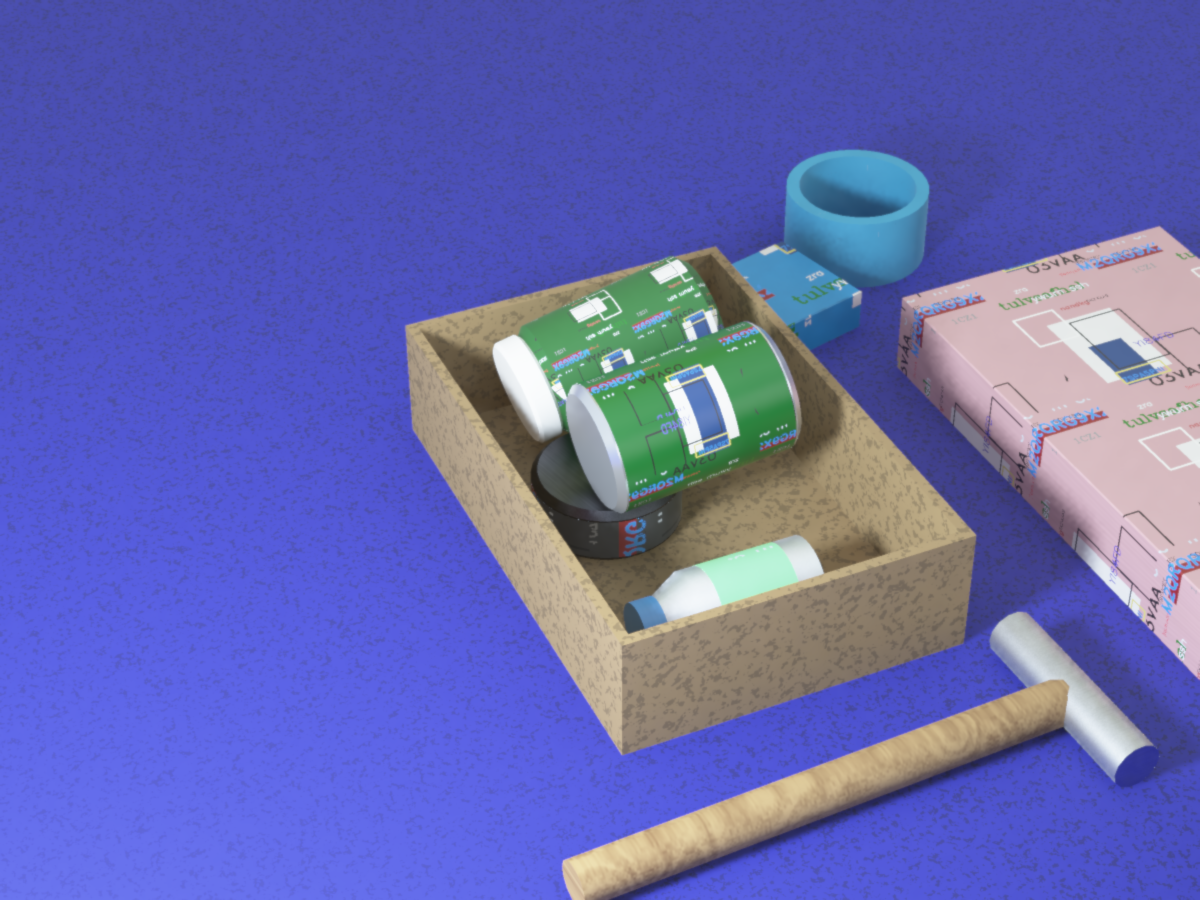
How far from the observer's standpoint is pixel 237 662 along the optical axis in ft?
4.089

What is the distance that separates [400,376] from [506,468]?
0.215 metres

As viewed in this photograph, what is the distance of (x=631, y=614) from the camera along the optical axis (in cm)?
122.4

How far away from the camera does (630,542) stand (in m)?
1.295

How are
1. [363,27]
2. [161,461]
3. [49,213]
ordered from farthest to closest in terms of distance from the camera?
1. [363,27]
2. [49,213]
3. [161,461]

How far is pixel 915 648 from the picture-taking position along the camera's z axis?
4.066 feet

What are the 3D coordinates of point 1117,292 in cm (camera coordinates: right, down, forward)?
(31.3, -9.5, 142.3)

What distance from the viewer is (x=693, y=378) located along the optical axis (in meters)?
1.249

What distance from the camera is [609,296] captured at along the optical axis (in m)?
1.338

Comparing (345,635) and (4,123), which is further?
(4,123)

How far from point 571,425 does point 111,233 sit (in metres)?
0.448

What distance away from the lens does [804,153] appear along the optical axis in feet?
5.434

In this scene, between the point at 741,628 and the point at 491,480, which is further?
the point at 491,480

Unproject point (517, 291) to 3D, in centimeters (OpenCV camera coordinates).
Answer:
(-5.3, -10.2, 152.2)

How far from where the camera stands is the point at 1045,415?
132.6 cm

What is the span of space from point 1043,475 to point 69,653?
21.41 inches
